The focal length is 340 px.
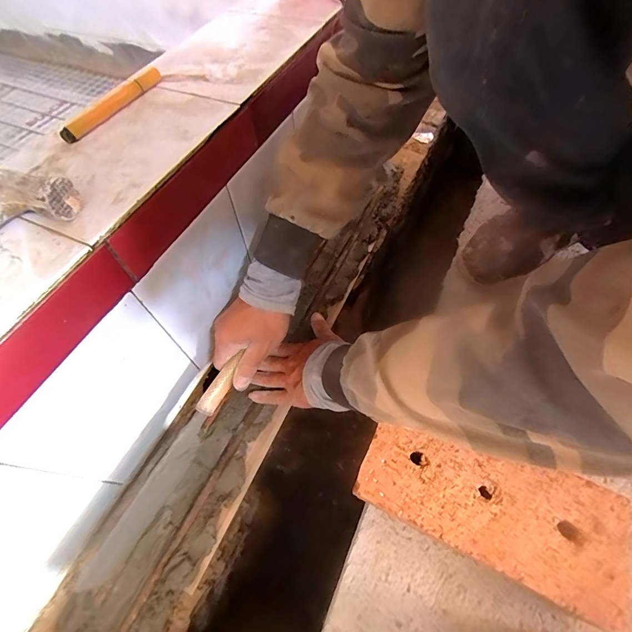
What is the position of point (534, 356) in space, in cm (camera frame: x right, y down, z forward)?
(11.3, 2.1, 17.5)

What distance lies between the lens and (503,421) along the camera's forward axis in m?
0.19

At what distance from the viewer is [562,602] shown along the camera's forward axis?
28.1 centimetres

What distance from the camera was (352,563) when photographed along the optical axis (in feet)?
1.13

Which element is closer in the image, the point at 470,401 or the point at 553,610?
the point at 470,401

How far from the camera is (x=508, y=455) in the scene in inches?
8.53

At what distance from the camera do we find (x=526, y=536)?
0.30 m

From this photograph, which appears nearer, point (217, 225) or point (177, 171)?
point (177, 171)

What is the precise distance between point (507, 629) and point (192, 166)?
51.3 centimetres

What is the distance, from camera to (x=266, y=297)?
0.38 m

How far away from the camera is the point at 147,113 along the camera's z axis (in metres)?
0.34

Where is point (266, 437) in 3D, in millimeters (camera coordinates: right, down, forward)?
(-70, 172, 481)

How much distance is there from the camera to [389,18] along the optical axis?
0.27 meters

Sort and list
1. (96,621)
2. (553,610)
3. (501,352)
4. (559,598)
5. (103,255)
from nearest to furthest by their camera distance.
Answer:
(501,352)
(103,255)
(559,598)
(553,610)
(96,621)

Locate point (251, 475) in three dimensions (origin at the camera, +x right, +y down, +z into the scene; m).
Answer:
(-0.086, 0.213, 0.456)

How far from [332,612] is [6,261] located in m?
0.41

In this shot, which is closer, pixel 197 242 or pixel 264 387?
pixel 197 242

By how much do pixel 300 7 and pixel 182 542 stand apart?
710 millimetres

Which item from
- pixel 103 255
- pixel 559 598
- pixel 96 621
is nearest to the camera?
pixel 103 255

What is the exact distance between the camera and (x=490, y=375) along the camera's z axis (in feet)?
0.63

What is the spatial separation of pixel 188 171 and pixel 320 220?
13.5 centimetres

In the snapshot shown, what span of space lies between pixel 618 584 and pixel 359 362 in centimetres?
28.3

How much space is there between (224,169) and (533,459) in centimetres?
35.9
